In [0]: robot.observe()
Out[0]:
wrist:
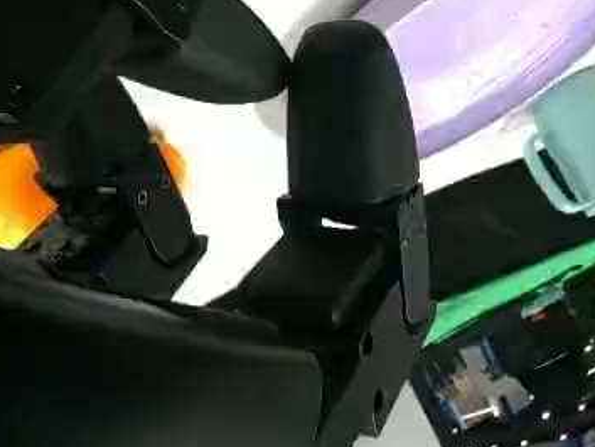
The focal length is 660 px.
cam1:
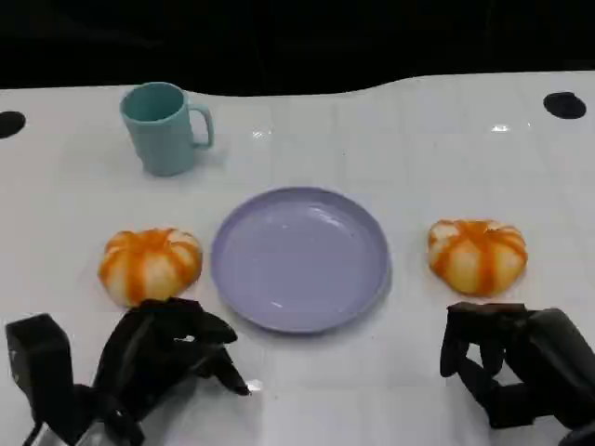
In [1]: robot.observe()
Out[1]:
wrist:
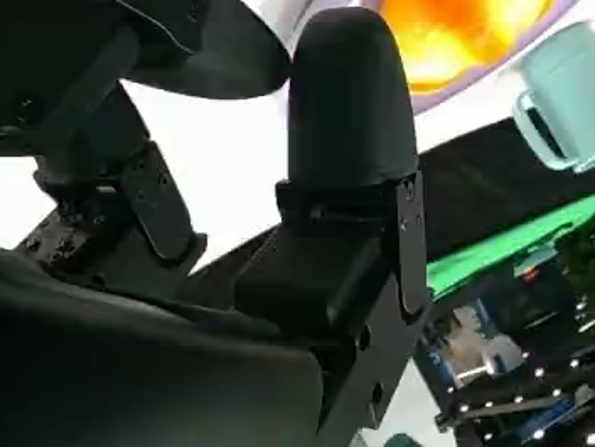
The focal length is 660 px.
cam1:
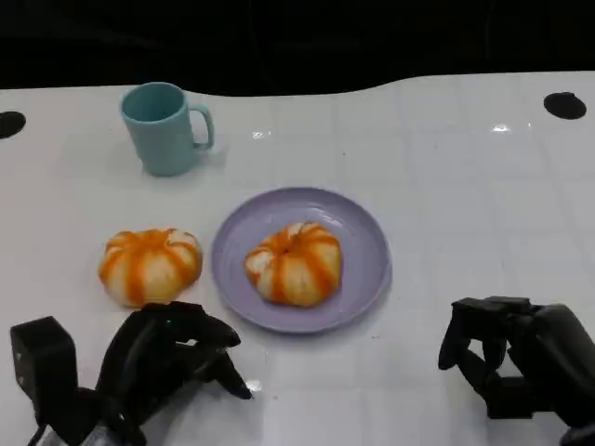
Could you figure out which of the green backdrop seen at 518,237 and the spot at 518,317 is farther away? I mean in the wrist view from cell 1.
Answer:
The spot at 518,317
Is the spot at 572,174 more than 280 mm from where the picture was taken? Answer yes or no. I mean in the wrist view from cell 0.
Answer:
Yes
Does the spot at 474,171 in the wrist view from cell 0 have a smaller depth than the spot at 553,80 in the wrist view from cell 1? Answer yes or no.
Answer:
No
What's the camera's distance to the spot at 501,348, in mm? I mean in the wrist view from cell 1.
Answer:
~3991 mm
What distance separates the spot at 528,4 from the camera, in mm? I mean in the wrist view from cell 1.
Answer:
~264 mm
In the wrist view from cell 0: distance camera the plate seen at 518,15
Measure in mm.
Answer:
~334 mm
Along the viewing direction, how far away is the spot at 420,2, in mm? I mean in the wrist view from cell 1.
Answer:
~266 mm
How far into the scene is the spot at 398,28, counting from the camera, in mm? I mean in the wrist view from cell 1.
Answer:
~276 mm
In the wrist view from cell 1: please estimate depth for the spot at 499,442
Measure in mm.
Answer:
~4913 mm
